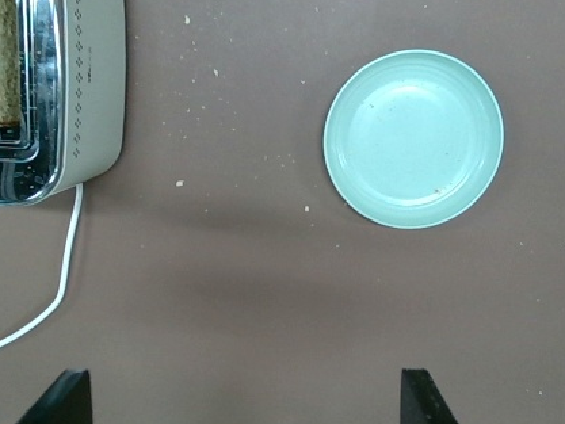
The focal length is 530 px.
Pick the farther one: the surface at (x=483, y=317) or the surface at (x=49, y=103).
surface at (x=483, y=317)
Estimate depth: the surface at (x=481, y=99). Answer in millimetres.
570
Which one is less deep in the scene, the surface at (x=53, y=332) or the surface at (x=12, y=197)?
surface at (x=12, y=197)
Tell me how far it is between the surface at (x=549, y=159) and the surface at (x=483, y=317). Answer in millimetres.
204
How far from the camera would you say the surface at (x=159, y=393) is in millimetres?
678
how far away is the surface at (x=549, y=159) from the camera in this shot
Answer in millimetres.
598
